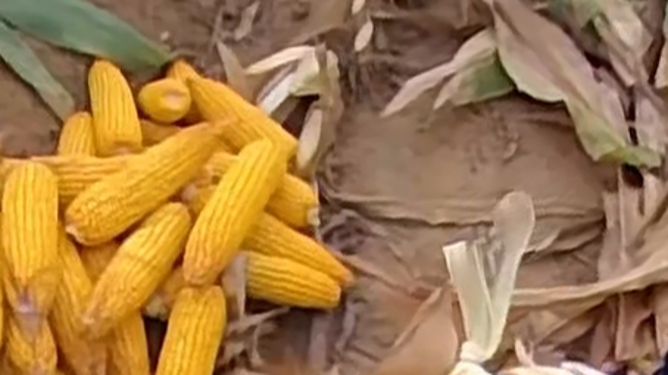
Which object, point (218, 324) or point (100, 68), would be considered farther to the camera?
point (100, 68)

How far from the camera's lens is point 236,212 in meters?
1.197

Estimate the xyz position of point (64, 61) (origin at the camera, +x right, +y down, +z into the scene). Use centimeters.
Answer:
(-32.6, -15.3, 135.2)

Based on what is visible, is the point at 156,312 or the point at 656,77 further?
the point at 656,77

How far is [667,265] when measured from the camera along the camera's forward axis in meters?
1.170

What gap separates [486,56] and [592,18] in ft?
0.506

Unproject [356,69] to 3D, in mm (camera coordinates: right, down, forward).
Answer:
(32, -163, 1552)

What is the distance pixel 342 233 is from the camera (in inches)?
53.56

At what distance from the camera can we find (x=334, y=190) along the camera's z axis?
1.453 metres

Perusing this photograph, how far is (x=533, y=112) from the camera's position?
150.6cm

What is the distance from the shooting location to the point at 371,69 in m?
1.558

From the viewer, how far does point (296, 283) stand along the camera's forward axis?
1238 mm

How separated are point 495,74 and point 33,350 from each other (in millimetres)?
739

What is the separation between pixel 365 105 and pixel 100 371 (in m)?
0.606

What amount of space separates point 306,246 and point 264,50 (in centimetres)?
32.0

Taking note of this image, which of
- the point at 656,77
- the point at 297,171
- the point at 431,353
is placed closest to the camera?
the point at 431,353

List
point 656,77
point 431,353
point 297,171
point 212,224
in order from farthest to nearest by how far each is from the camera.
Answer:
point 656,77
point 297,171
point 212,224
point 431,353

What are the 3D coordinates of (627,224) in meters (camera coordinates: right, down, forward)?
(0.335, 0.042, 1.289)

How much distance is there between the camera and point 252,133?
1.293 m

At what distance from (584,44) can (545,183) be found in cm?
21.5

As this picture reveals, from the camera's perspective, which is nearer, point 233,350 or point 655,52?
point 233,350

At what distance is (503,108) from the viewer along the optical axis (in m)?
1.509

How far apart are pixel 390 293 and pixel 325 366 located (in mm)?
127
